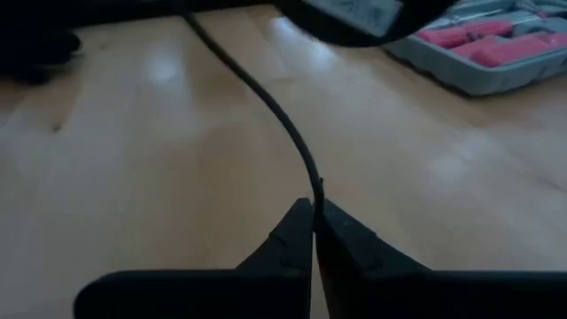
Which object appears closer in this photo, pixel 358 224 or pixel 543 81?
pixel 358 224

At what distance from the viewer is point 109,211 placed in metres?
0.14

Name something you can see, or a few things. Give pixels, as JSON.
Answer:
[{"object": "thin black cord", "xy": [283, 124]}]

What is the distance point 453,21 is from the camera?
27.2 cm

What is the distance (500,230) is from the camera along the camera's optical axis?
12.7cm

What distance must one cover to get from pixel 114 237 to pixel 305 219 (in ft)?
0.32

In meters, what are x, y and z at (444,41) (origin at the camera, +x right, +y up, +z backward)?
(0.131, 0.098, -0.235)

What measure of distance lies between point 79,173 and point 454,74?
252 millimetres

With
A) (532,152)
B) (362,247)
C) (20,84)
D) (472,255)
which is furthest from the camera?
(20,84)

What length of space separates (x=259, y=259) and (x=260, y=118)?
0.14m

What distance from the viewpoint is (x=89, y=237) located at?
0.13 metres

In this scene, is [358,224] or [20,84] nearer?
[358,224]

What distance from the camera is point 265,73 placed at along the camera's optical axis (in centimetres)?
24.8

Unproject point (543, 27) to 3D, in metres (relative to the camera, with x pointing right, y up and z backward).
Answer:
(0.233, 0.120, -0.258)

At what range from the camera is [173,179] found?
15.8cm

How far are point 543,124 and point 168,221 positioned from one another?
232 mm

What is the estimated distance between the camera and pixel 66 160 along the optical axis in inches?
6.77

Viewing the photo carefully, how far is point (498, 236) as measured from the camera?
12.5 cm
